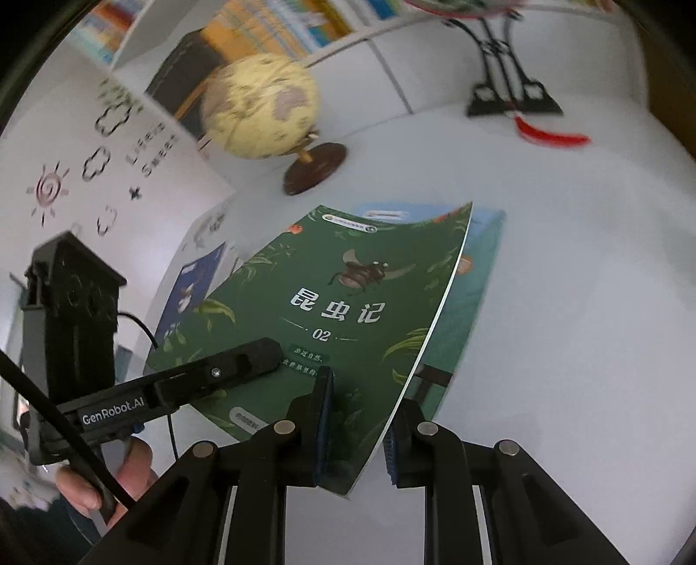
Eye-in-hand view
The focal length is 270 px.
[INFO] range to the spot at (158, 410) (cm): 8.6
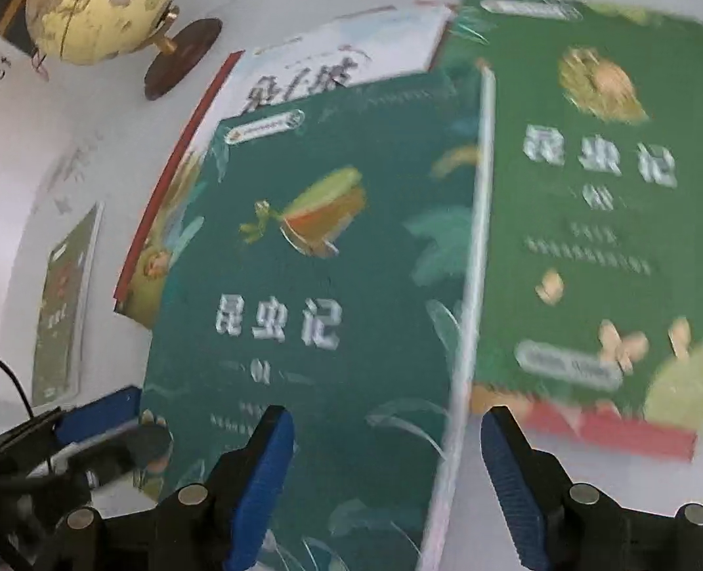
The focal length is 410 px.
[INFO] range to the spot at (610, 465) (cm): 11.4
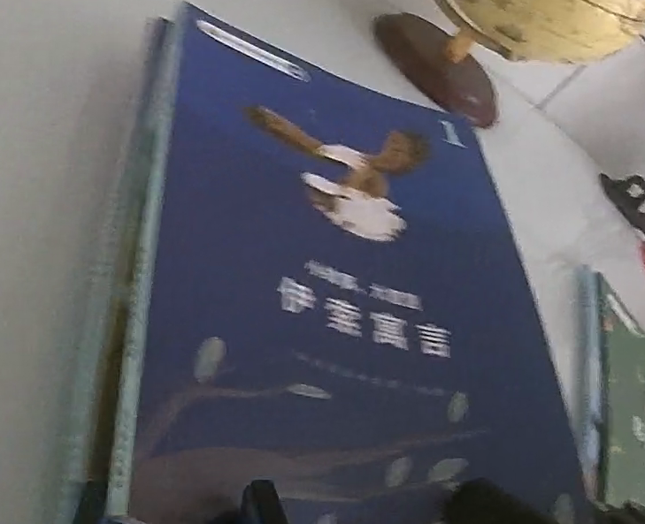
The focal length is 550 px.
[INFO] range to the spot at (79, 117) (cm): 22.8
